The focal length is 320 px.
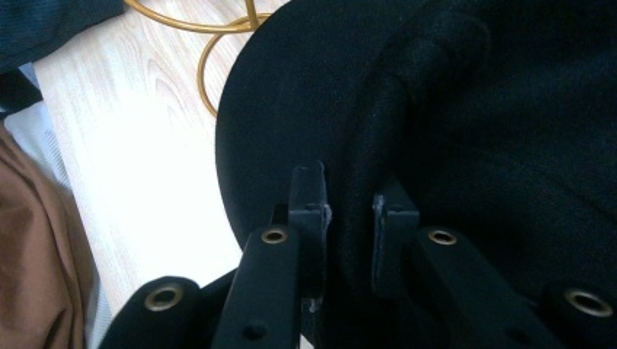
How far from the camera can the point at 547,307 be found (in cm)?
5.8

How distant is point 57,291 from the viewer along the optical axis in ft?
1.073

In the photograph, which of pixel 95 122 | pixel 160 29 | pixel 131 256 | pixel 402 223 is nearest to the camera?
pixel 402 223

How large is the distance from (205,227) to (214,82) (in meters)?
0.168

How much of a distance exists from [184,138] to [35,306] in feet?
0.725

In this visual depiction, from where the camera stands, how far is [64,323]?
1.070ft

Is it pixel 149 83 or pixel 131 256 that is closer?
pixel 131 256

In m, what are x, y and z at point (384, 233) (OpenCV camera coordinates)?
(0.019, 0.015, 0.079)

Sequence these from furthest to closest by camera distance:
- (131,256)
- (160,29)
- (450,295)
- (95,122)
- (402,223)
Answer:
(160,29)
(95,122)
(131,256)
(402,223)
(450,295)

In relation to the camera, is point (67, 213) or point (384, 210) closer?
point (384, 210)

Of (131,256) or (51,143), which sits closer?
(131,256)

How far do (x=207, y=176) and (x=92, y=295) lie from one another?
190mm

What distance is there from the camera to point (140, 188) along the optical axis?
1.108 feet

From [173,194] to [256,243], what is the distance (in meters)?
0.297

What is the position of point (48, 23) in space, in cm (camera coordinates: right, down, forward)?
(-28.1, -16.3, 34.1)

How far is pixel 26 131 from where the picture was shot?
382 mm

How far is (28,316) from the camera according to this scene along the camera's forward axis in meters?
0.311

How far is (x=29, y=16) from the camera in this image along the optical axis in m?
0.328

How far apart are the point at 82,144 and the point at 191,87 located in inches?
5.30

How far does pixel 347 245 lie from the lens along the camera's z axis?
85 mm

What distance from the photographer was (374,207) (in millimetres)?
85

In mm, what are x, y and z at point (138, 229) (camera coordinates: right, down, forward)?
(-176, 57, 327)
